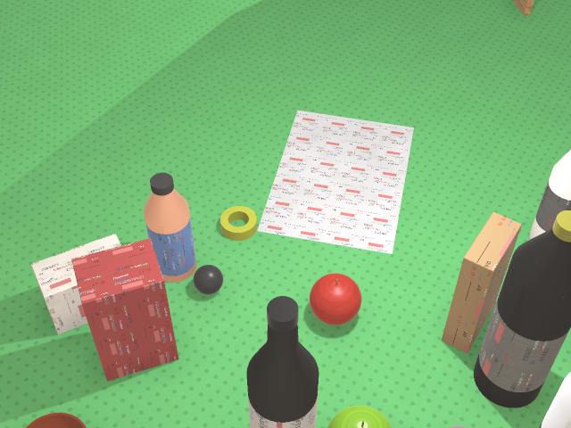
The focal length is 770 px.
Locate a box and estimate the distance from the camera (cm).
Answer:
(480,281), 93.2 cm

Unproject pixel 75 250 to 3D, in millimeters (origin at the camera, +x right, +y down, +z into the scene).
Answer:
(-285, 49, 1052)

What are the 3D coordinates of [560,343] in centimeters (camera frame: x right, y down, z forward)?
(32.1, 15.1, 89.2)

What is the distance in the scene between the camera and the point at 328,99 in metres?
1.408

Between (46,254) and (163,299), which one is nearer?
(163,299)

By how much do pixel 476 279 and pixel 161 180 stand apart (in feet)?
1.386

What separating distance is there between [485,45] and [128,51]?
0.704 m

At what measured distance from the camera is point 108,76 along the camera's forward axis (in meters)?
1.452

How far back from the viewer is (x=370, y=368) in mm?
1025

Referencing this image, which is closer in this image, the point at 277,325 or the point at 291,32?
the point at 277,325

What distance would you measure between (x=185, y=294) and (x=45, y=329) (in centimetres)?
19.5

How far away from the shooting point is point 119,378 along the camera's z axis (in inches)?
39.99

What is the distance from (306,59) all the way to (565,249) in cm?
81.2

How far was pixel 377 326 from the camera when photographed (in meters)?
1.071

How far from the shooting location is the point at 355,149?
1.317m

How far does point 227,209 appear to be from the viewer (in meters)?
1.196

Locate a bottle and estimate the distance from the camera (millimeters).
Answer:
[570,177], 1056 millimeters

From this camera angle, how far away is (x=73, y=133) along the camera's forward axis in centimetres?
134.3

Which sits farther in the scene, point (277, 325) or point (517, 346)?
point (517, 346)
